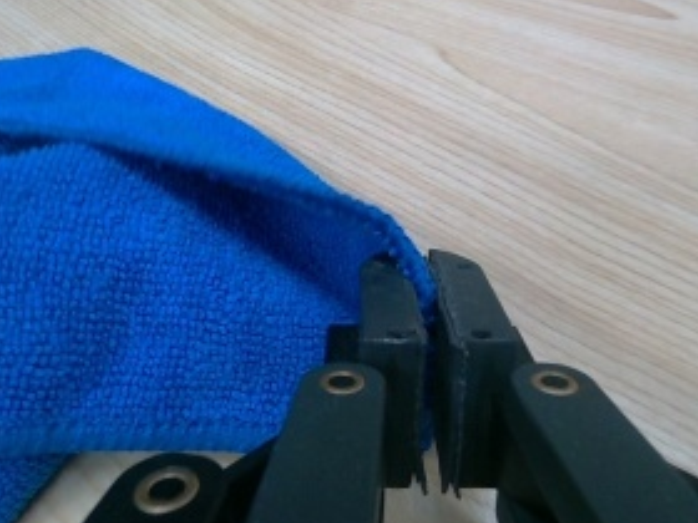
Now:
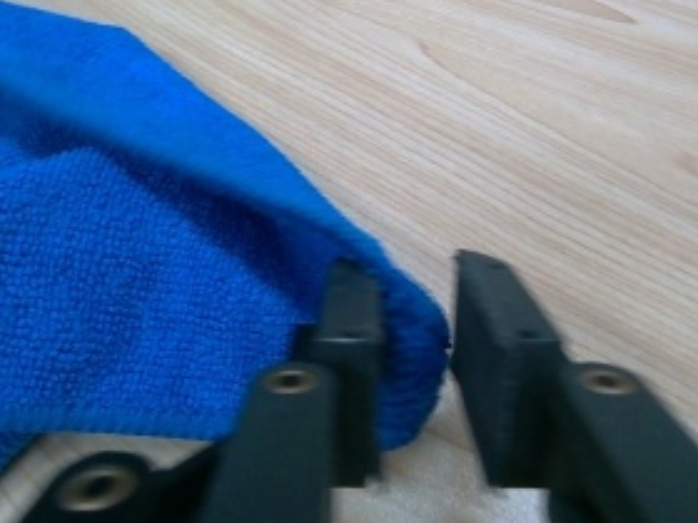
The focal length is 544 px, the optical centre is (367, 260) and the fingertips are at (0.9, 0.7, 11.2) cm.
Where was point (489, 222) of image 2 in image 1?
[525, 247]
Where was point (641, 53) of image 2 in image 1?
[685, 51]
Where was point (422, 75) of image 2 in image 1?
[443, 85]
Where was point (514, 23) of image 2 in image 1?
[542, 24]
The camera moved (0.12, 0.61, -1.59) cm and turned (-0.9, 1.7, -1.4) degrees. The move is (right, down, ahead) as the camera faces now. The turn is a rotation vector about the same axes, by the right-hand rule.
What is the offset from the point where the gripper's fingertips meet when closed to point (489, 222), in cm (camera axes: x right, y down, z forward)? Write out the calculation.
In image 1: (525, 247)
Lens distortion: small
Without the rotation = (525, 247) rotated by (0.9, -1.7, 1.4) degrees = (508, 242)
Parallax in y = 242 - 222 = 20 px
Pixels from centre = 242 - 260 = -18 px
Depth = (focal length × move down - pixels from centre × move ahead) / parallax = (544 × 0.61 - (-18) × (-1.59)) / 20 = (331.84 - 28.62) / 20 = 303.22 / 20 = 15.2 cm
Right of the camera = (x - centre x) × depth / focal length = (489 - 367) × 15.2 / 544 = 3.4 cm
Down from the camera = (y - centre y) × depth / focal length = (222 - 260) × 15.2 / 544 = -1.1 cm
From the fingertips = (right, down, depth) - fingertips = (3.4, -1.1, 15.2) - (0.9, 0.7, 11.2) = (2.5, -1.8, 4.0) cm
Would closing now pinch that exact spot? no
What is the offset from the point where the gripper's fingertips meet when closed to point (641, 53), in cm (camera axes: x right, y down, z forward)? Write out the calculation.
In image 1: (685, 51)
Lens distortion: small
Without the rotation = (685, 51) rotated by (0.9, -1.7, 1.4) degrees = (671, 52)
Parallax in x = 671 - 641 = 30 px
Pixels from centre = 671 - 367 = 304 px
Depth = (focal length × move right - pixels from centre × move ahead) / parallax = (544 × 0.12 - 304 × (-1.59)) / 30 = (65.28 - (-483.36)) / 30 = 548.64 / 30 = 18.3 cm
Right of the camera ≈ 9.3 cm
Down from the camera ≈ -7.1 cm
From the fingertips = (right, down, depth) - fingertips = (9.3, -7.1, 18.3) - (0.9, 0.7, 11.2) = (8.4, -7.8, 7.1) cm
Would closing now pinch that exact spot? no
